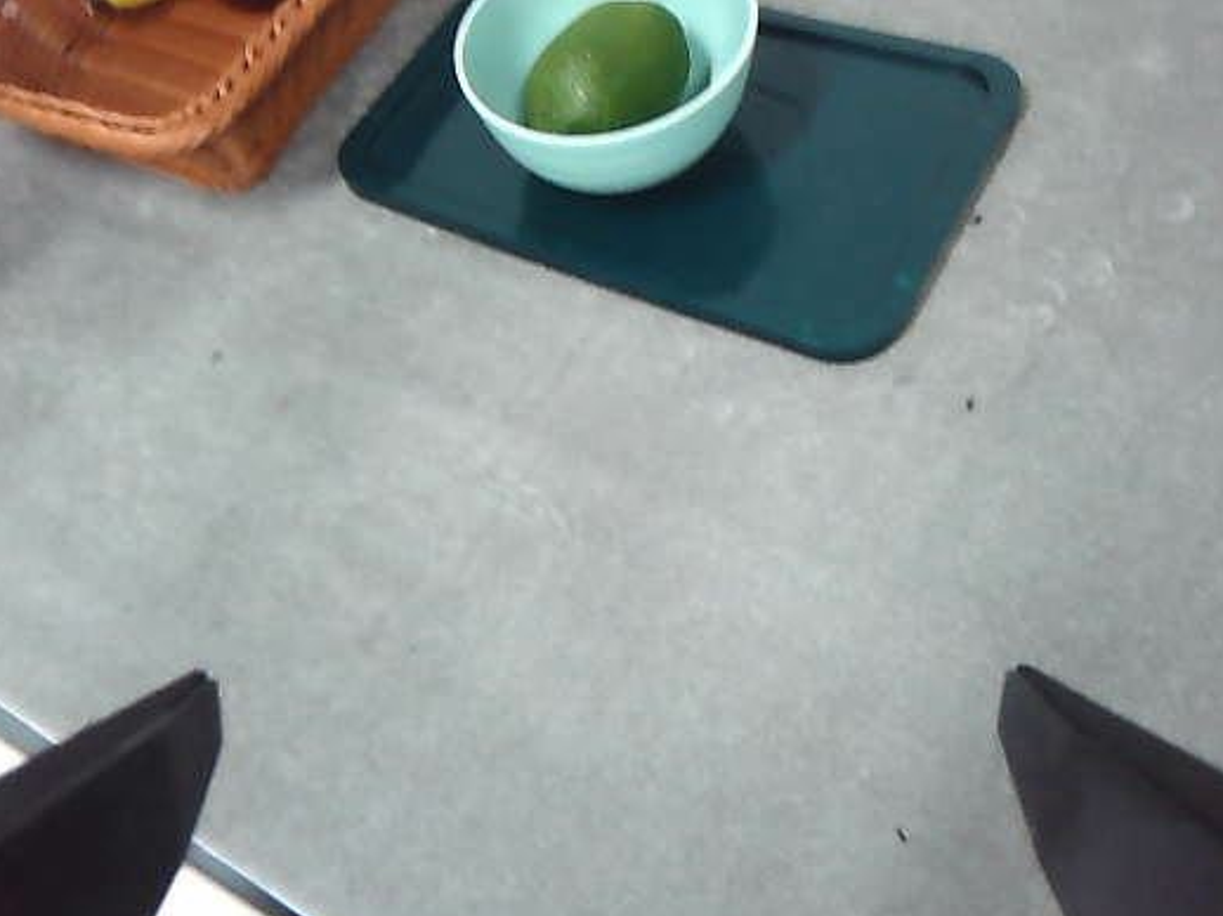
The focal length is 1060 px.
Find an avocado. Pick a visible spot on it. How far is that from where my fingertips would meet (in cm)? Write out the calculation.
Where the fingertips would meet: pixel (617, 703), depth ≈ 12.3 cm
Avocado: pixel (605, 69), depth ≈ 41.3 cm
Ahead = object depth - fingertip depth = 41.3 - 12.3 = 29.0 cm
Right of the fingertips ≈ -0.2 cm
Down from the fingertips ≈ -17.6 cm
Distance = √(ahead² + right² + down²) = √(29.0² + (-0.2)² + (-17.6)²) = 33.9 cm
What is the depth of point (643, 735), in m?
0.338
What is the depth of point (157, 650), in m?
0.381
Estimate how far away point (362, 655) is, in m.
0.367
